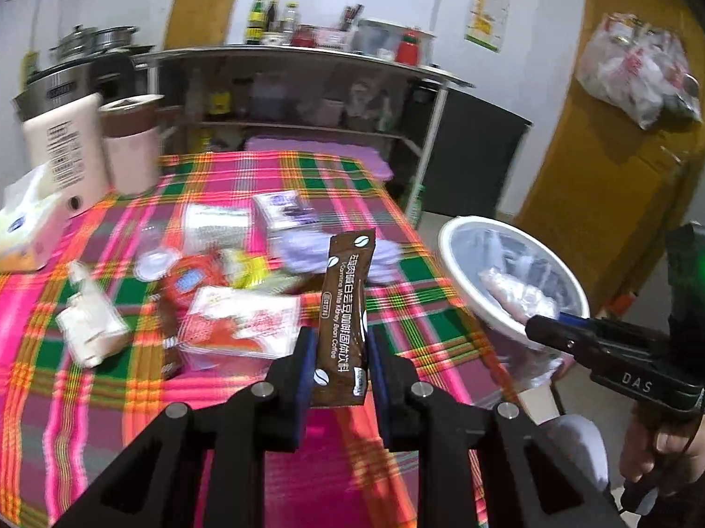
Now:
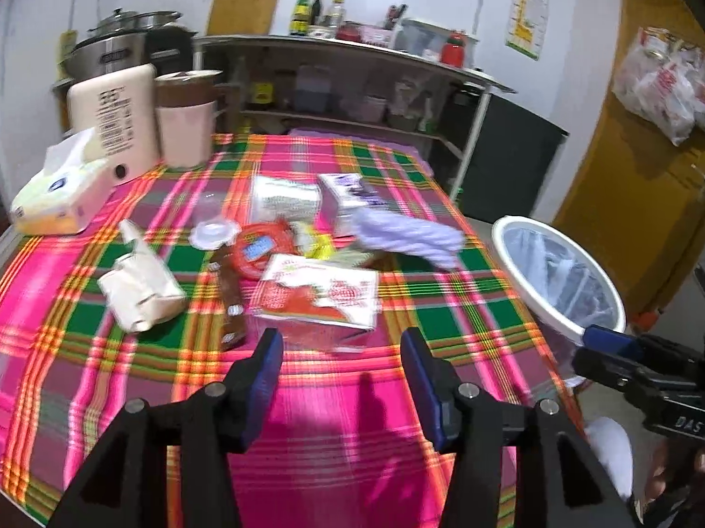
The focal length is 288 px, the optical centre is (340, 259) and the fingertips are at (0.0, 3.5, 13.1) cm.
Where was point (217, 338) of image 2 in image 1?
[159, 368]
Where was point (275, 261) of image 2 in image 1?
[201, 295]
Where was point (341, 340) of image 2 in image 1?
[264, 368]
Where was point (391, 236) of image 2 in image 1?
[317, 258]
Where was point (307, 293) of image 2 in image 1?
[228, 325]
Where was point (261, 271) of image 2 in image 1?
[190, 304]
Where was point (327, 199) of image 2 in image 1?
[260, 221]
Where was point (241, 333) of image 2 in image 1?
[178, 363]
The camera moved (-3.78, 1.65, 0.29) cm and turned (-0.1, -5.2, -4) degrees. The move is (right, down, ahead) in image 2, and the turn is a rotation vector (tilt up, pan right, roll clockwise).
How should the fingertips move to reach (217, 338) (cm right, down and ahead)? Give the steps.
In image 1: (159, 368)
Lens distortion: too large to triangulate
Estimated depth ≈ 17.4 cm
Right of the camera ≈ -8.1 cm
Down from the camera ≈ 5.3 cm
Offset = (right, down, depth) - fingertips = (-8.1, 5.3, 17.4) - (0.0, 3.5, 13.1) = (-8.1, 1.8, 4.3) cm
Between the fingers? no
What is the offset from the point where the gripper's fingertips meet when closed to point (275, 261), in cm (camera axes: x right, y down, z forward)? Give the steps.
In image 1: (201, 295)
Lens distortion: too large to triangulate
Estimated depth ≈ 18.8 cm
Right of the camera = (x - centre x) × depth / focal length = (275 - 340) × 18.8 / 288 = -4.2 cm
Down from the camera = (y - centre y) × depth / focal length = (261 - 259) × 18.8 / 288 = 0.1 cm
Offset = (right, down, depth) - fingertips = (-4.2, 0.1, 18.8) - (0.0, 3.5, 13.1) = (-4.2, -3.4, 5.7) cm
Between the fingers? no
